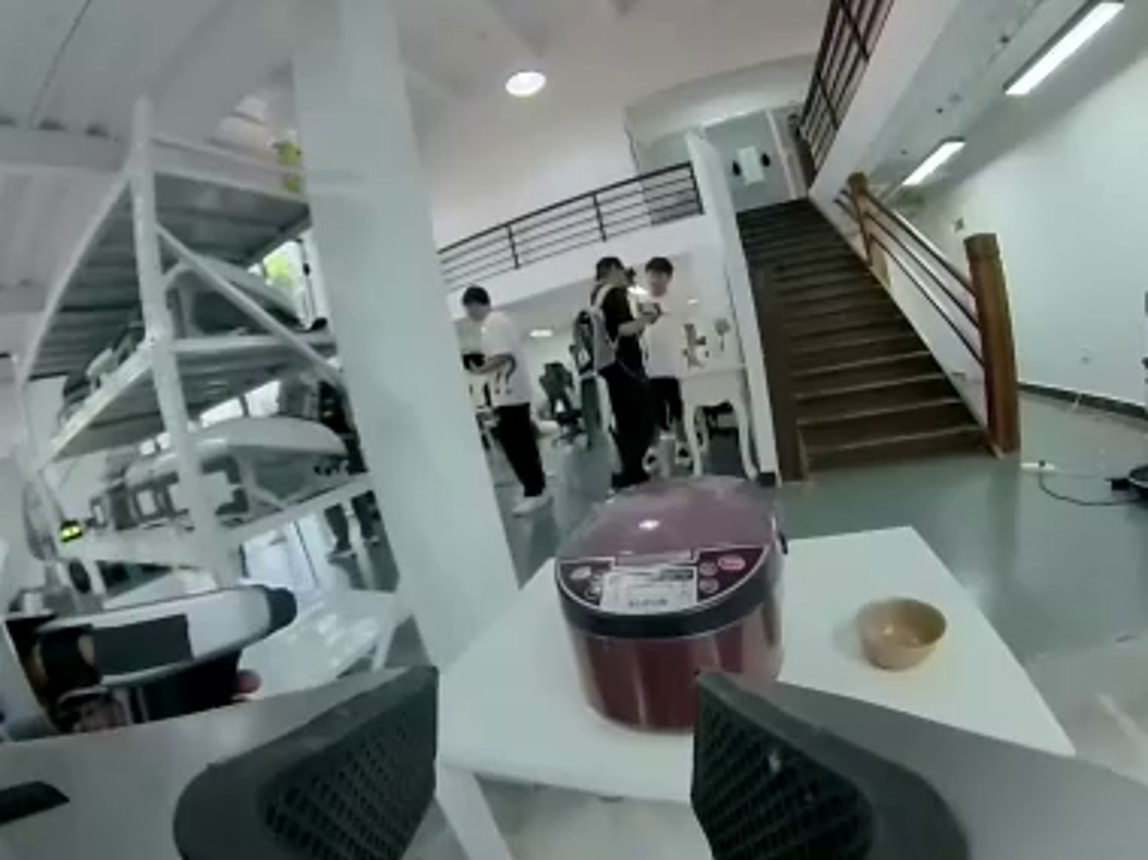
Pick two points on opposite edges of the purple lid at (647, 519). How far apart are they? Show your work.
True size: about 23.1 cm
Endpoints: (579, 527), (772, 506)
Size in pixels = sqrt((772 - 579)^2 + (527 - 506)^2) = 194 px
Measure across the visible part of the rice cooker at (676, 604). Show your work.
True size: about 20.9 cm
Endpoints: (561, 604), (776, 604)
Size in pixels = 776 - 561 = 215 px
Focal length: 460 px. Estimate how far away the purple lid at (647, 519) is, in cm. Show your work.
Depth = focal length * true size / size in pixels = 460 * 23.1 / 194 = 54.8 cm
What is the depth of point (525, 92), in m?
5.540
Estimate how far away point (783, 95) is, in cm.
546.1
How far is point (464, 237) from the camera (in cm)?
738.1
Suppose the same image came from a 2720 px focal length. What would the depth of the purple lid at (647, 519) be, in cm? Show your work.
Depth = focal length * true size / size in pixels = 2720 * 23.1 / 194 = 323.9 cm
